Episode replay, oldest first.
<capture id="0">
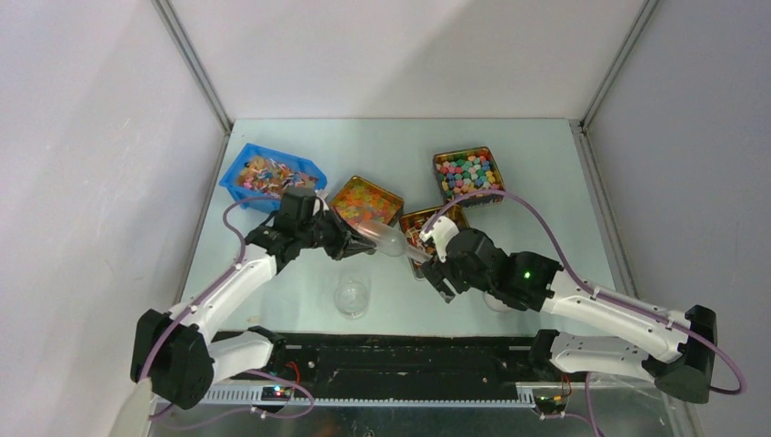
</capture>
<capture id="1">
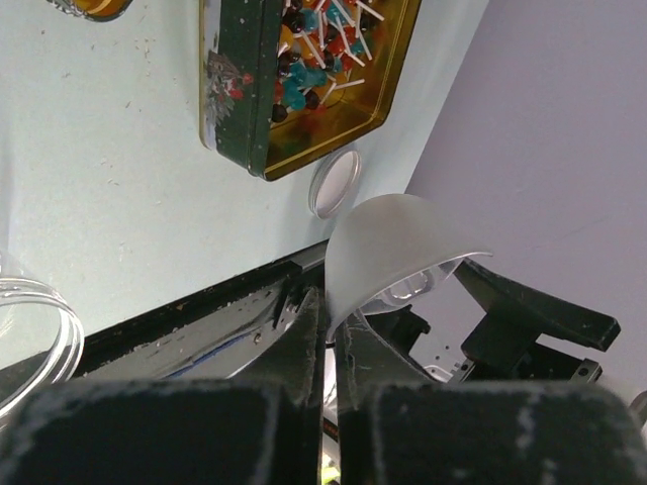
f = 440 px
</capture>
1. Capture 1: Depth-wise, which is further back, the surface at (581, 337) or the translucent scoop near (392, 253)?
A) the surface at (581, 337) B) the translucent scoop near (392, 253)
A
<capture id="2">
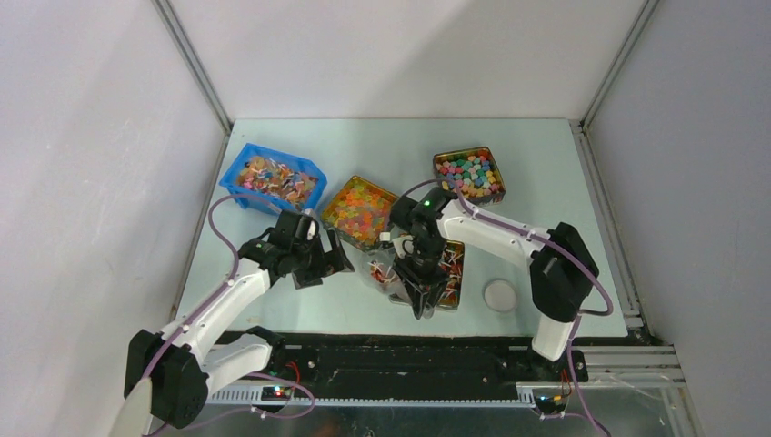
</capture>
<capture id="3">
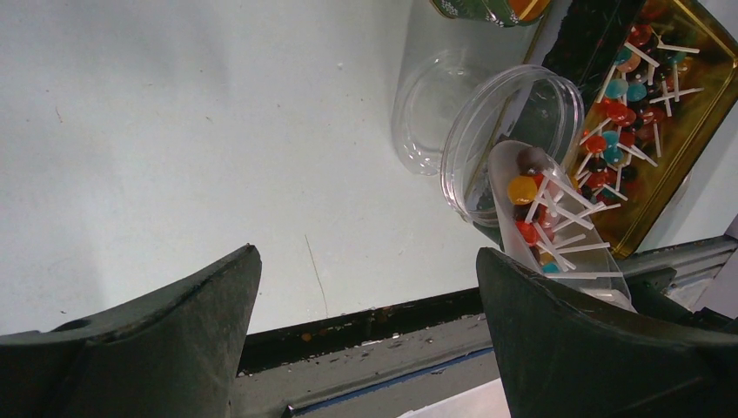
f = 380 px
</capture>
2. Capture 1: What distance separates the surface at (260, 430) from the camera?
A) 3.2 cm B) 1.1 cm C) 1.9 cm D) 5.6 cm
A
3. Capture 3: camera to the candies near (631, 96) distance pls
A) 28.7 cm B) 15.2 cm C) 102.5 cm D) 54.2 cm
A
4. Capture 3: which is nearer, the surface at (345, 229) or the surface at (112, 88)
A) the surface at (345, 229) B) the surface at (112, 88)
B
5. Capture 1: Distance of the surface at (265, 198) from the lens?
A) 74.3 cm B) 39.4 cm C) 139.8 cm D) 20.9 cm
B
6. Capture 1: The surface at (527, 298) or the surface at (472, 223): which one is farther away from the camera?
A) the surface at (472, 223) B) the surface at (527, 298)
A
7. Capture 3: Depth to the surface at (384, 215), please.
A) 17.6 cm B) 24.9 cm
B
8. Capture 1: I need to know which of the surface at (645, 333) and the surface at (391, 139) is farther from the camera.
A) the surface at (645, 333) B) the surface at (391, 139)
A
